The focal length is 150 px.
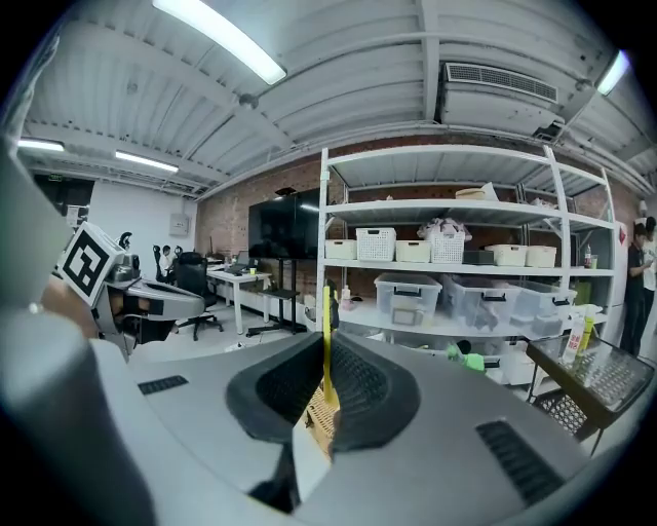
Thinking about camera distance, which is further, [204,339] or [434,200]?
[204,339]

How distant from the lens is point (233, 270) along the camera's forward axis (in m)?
1.96

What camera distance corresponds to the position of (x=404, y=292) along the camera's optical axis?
2.972 ft

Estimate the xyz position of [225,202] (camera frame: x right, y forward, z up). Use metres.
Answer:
(-2.402, 3.033, 1.350)

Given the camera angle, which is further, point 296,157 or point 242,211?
point 242,211

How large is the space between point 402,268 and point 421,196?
1006mm

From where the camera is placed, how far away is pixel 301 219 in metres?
1.56

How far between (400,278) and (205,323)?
249.7cm

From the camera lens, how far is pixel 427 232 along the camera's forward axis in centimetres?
105.6

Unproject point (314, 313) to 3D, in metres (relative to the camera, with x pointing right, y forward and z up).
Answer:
(-0.197, 1.871, -0.646)

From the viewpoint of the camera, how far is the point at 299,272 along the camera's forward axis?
214.1cm

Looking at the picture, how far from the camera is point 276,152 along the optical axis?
217.6cm

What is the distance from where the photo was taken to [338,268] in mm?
1857

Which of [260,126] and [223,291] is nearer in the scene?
[260,126]

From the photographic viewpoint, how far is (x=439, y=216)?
1.15 metres

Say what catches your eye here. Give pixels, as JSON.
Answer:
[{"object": "knife", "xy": [325, 335]}]

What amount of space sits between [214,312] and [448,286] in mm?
3331

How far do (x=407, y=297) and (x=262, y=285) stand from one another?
7.263 feet
